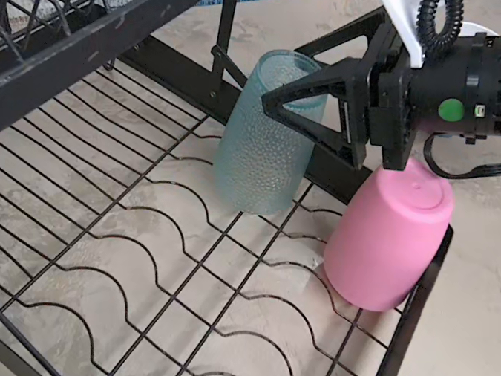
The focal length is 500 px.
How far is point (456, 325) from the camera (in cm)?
44.0
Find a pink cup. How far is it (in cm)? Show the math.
Pixel: (383, 244)
Opposite edges: (348, 301), (428, 169)
Apparent size = √((428 − 348)² + (301 − 169)²) = 154 px
True size ≈ 11.8 cm
Depth = focal length × true size ÷ apparent size = 500 × 11.8 ÷ 154 = 38.3 cm
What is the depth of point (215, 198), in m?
0.451
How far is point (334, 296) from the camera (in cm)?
42.1
